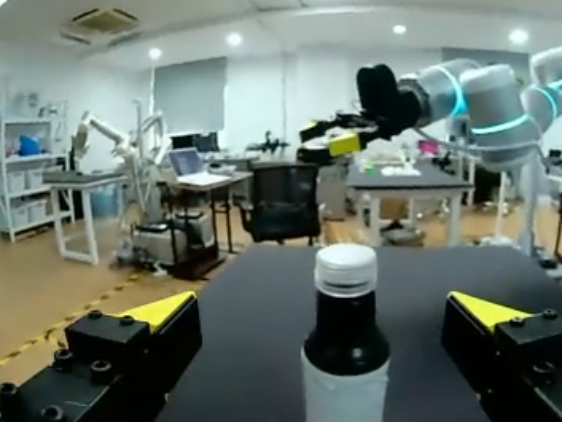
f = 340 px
Could you tell me how far apart the white cap @ [344, 268] and the bottle @ [344, 355] really are?
A. 2.3 in
B. 4.7 in
A
need width of the white cap
A. 1.4 in
B. 3.2 in
A
How far back from the lens is the bottle?
A. 2.4 in
B. 7.3 in
C. 4.2 in
B
Depth estimate for the white cap, please.
A. 34.4 in
B. 16.1 in
C. 73.7 in
D. 7.5 in
D
